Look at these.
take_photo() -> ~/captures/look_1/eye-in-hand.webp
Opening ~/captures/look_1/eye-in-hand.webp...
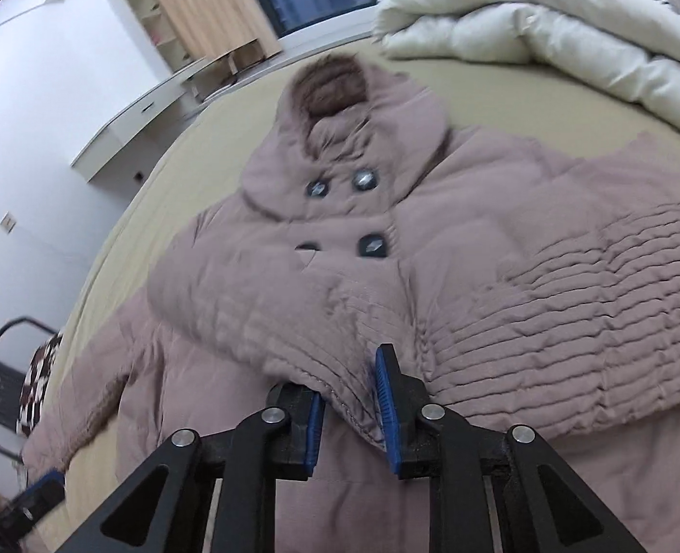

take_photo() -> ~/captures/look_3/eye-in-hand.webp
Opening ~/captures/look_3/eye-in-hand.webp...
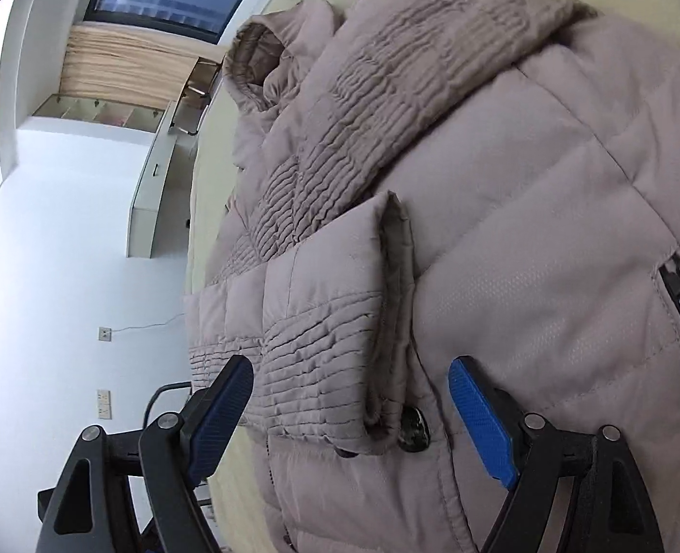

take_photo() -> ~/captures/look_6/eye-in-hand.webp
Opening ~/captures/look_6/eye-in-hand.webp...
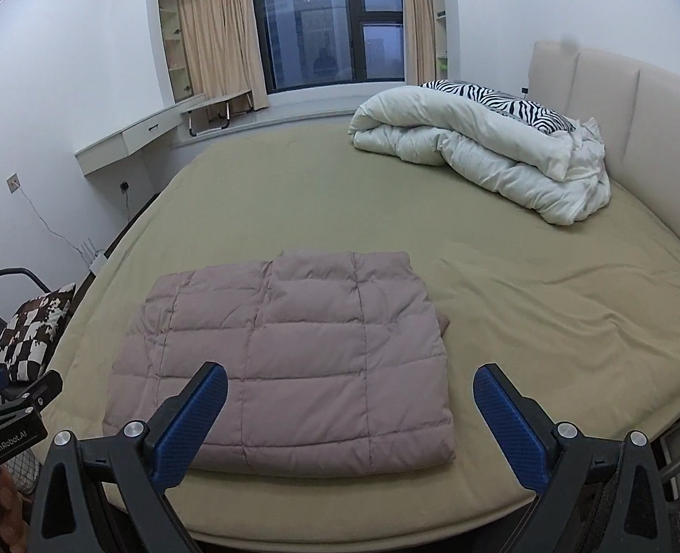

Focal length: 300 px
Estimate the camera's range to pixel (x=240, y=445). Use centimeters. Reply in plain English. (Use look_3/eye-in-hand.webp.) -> The distance from the camera to pixel (x=240, y=445) is 40.1 cm.
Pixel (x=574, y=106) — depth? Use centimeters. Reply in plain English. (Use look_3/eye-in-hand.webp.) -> Pixel (x=574, y=106) lies at roughly 8.6 cm from the camera.
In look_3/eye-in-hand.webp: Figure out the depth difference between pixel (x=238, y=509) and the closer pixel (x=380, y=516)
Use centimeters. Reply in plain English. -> Behind pixel (x=380, y=516), at a greater camera distance, sits pixel (x=238, y=509), by 27.0 cm.
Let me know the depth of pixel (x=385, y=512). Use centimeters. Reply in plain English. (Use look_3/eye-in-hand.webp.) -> The camera sees pixel (x=385, y=512) at a depth of 15.3 cm.
